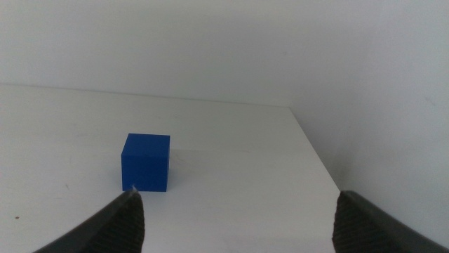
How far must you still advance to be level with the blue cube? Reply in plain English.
To be level with the blue cube, the gripper must still advance 0.226m.

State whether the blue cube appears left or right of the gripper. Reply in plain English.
Relative to the end effector, the blue cube falls on the left.

